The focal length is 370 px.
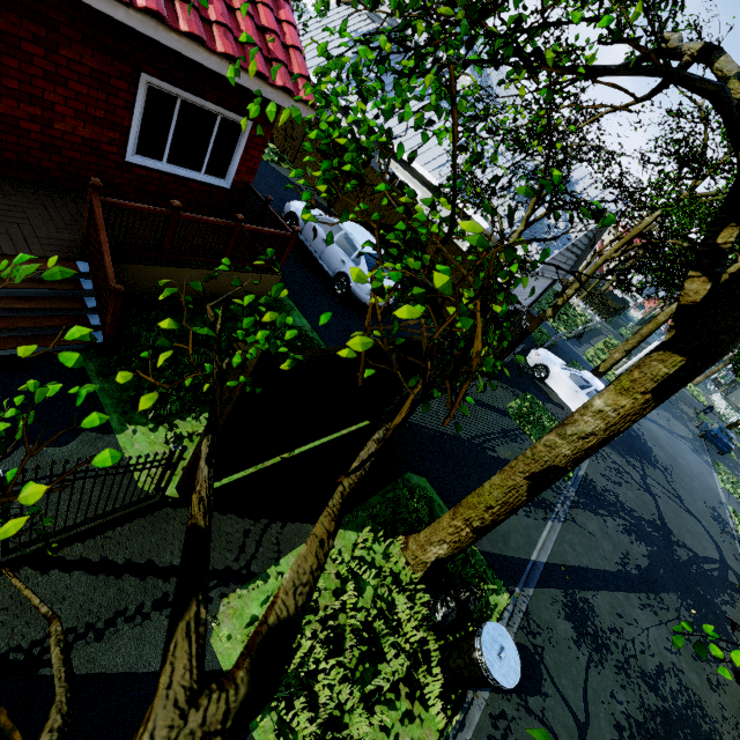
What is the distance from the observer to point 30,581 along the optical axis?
3.43 meters

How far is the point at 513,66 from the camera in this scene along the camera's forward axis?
11.0 feet

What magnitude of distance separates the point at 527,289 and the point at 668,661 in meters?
12.7

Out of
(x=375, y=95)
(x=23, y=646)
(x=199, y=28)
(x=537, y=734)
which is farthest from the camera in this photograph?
(x=199, y=28)

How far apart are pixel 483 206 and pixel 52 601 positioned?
4791 millimetres

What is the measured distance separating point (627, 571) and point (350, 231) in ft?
37.4

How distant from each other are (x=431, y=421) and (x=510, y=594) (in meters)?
3.76

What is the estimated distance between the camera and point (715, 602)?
10.6m

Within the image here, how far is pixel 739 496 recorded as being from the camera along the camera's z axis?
20641 mm

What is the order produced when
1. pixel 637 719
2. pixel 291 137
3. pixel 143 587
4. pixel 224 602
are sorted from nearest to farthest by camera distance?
pixel 143 587, pixel 224 602, pixel 637 719, pixel 291 137

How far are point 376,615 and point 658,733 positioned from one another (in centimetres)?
573

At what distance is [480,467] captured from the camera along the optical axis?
28.7 ft

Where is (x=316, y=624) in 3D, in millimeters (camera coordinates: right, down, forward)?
(-655, 3106, 4508)

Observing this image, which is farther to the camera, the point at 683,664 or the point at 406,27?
the point at 683,664

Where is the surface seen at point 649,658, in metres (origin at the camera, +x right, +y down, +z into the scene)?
(5.63, 5.82, 7.46)

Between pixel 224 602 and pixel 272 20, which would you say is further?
pixel 272 20

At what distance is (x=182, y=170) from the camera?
7.15 m

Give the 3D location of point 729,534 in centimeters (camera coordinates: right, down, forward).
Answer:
(1496, 687, 1542)

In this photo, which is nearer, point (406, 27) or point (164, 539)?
point (406, 27)

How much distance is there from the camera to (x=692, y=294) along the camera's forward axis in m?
3.55

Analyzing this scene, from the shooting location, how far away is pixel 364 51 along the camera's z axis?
3000 millimetres

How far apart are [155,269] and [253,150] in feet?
11.6

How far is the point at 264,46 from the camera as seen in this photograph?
6398mm
